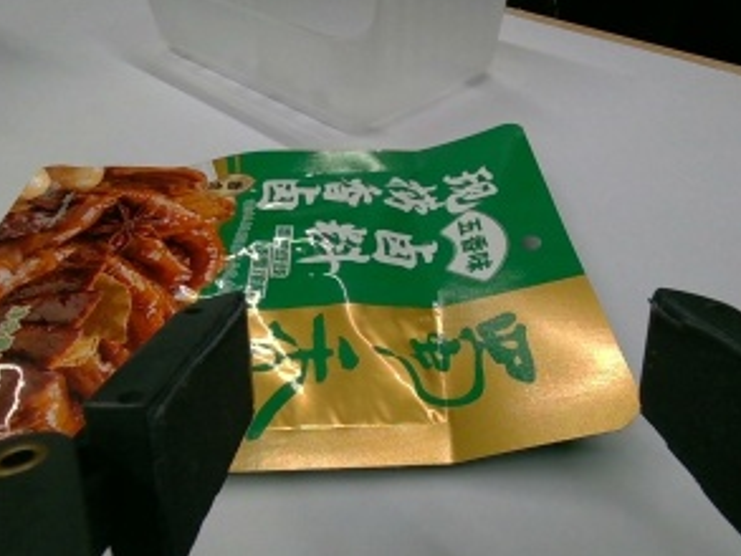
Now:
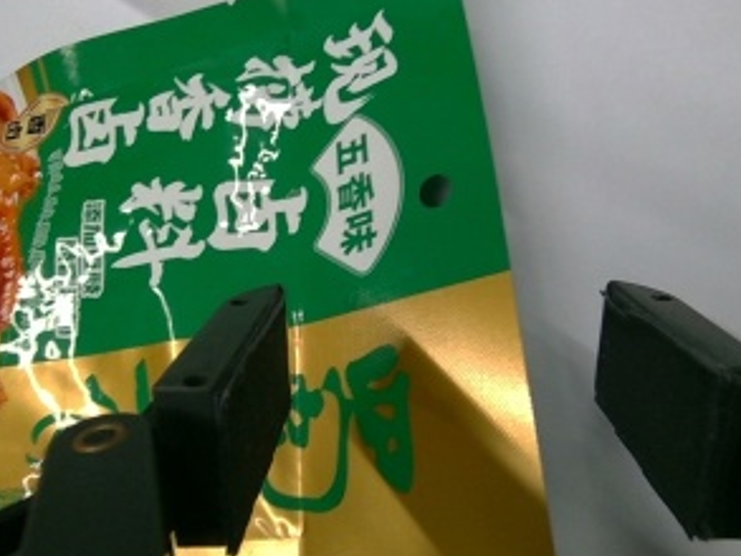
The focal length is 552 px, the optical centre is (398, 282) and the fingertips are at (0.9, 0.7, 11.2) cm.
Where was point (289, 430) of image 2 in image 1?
[434, 362]
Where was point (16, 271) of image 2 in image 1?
[219, 255]
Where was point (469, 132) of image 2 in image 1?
[548, 219]
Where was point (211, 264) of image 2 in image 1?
[374, 268]
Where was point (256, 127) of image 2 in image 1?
[400, 209]
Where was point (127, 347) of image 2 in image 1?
[307, 305]
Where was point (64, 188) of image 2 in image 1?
[256, 219]
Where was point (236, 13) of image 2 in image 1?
[382, 156]
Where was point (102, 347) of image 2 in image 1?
[284, 305]
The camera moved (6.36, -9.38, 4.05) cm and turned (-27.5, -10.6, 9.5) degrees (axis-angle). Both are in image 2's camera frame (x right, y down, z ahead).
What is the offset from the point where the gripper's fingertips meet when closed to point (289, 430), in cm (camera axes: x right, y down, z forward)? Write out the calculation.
In image 1: (434, 362)
Lens distortion: small
With the camera's turn undone = (434, 362) rotated by (27.5, 10.6, -9.5) degrees = (536, 71)
Disparity in y = 71 - 430 = -359 px
Pixels from centre = 71 - 282 = -211 px
Depth = (focal length × move down - pixels from centre × move ahead) / disparity = (552 × (-9.38) - (-211) × 4.05) / (-359) = (-5177.76 - (-854.55)) / (-359) = -4323.21 / (-359) = 12.0 cm
Right of the camera = (x - centre x) × depth / focal length = (289 - 398) × 12.0 / 552 = -2.4 cm
Down from the camera = (y - centre y) × depth / focal length = (430 - 282) × 12.0 / 552 = 3.2 cm
From the fingertips = (right, down, depth) - fingertips = (-2.4, 3.2, 12.0) - (0.9, 0.7, 11.2) = (-3.3, 2.5, 0.8) cm
Would the fingertips close on that exact spot? no
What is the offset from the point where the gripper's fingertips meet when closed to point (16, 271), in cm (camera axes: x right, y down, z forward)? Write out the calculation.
In image 1: (219, 255)
Lens distortion: small
With the camera's turn undone = (219, 255) rotated by (27.5, 10.6, -9.5) degrees = (286, -5)
Disparity in y = -5 - 271 = -276 px
Pixels from centre = -5 - 282 = -287 px
Depth = (focal length × move down - pixels from centre × move ahead) / disparity = (552 × (-9.38) - (-287) × 4.05) / (-276) = (-5177.76 - (-1162.35)) / (-276) = -4015.41 / (-276) = 14.5 cm
Right of the camera = (x - centre x) × depth / focal length = (16 - 398) × 14.5 / 552 = -10.0 cm
Down from the camera = (y - centre y) × depth / focal length = (271 - 282) × 14.5 / 552 = -0.3 cm
From the fingertips = (right, down, depth) - fingertips = (-10.0, -0.3, 14.5) - (0.9, 0.7, 11.2) = (-10.9, -1.0, 3.3) cm
Would the fingertips close on that exact spot? no
